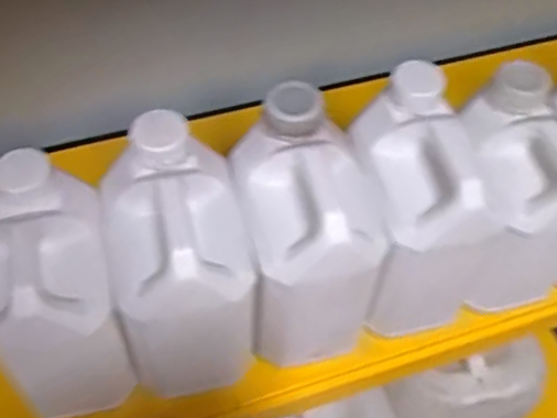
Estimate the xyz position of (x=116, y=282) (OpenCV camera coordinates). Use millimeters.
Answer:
(-123, 55, 528)

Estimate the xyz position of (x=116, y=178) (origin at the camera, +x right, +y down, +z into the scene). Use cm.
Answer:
(-13.1, -2.5, 55.9)

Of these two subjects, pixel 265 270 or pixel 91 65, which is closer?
pixel 265 270

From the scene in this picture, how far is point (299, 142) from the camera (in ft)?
1.823

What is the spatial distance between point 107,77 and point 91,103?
0.148 feet

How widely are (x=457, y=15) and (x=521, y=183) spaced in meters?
0.563

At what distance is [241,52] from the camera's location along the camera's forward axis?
99.1 cm

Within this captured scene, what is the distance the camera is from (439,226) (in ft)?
1.760

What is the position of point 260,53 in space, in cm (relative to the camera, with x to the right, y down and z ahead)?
(-2.7, -23.0, 101.3)

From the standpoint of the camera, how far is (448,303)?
2.252ft

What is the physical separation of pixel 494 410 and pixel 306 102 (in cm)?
60.6

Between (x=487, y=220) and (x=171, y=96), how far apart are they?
0.562 metres

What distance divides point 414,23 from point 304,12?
0.653 ft

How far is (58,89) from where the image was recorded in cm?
82.3

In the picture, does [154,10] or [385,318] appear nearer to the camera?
[385,318]

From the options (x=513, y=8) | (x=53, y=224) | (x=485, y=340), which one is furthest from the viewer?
(x=513, y=8)

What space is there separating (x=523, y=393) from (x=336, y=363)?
14.89 inches

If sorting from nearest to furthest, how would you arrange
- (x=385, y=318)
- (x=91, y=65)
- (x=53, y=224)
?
(x=53, y=224), (x=385, y=318), (x=91, y=65)

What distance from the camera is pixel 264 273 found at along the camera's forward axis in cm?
54.7

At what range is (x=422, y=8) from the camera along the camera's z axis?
42.22 inches

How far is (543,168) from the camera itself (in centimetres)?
60.4

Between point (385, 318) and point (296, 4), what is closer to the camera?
point (385, 318)

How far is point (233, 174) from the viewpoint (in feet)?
1.940
